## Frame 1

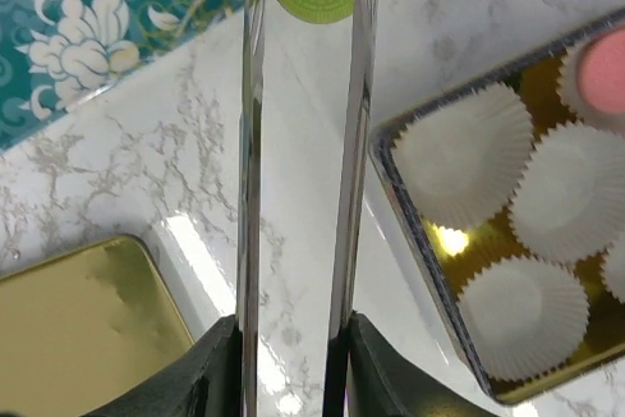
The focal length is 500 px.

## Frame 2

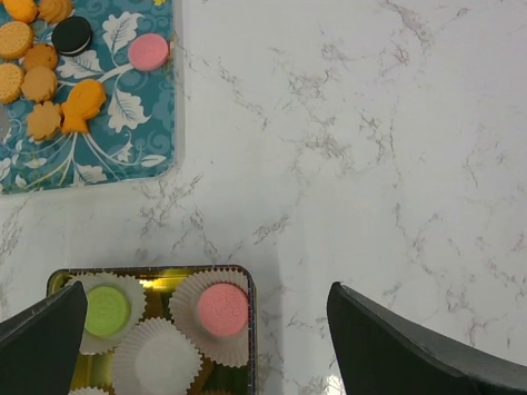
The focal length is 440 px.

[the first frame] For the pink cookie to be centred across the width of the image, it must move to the left.
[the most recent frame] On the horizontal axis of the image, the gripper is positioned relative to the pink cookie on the right.
